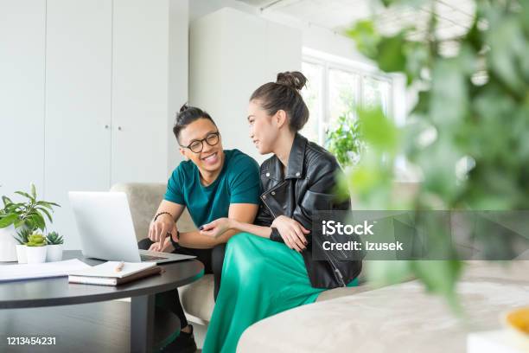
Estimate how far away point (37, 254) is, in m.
1.501
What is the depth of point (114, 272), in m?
1.242
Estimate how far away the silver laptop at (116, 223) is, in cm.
152.2
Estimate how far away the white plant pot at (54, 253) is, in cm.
156.6
